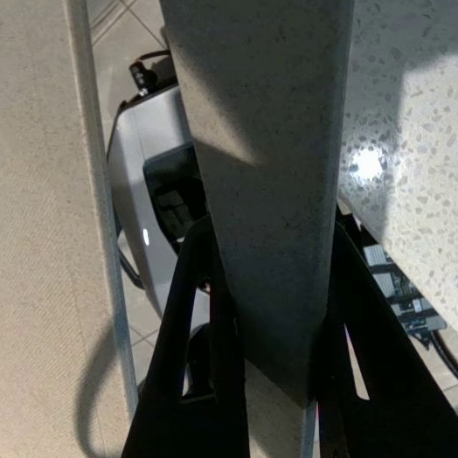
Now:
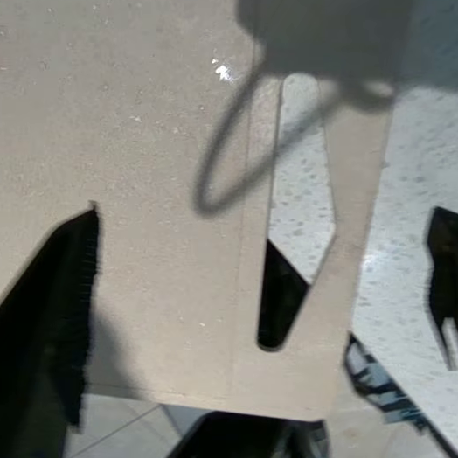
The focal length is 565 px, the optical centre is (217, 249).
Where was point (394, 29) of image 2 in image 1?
out of view
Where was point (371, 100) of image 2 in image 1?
out of view
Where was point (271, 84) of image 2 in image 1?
out of view
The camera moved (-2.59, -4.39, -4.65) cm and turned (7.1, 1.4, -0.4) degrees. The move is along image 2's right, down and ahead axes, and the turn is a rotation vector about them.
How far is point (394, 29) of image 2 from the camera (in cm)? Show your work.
Match in image 1: out of view, so can't triangulate
Depth by eye ~ 22.7 cm
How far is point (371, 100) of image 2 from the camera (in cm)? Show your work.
Match in image 1: out of view, so can't triangulate
Depth by eye ~ 24.1 cm
